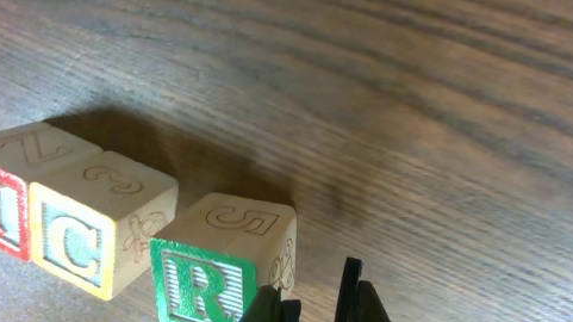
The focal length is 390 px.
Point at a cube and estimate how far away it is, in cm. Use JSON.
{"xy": [101, 202], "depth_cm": 10.5}
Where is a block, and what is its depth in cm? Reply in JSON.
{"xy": [224, 248], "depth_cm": 9.5}
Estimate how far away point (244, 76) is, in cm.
10.7
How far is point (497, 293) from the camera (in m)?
0.10
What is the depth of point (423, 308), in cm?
11.3
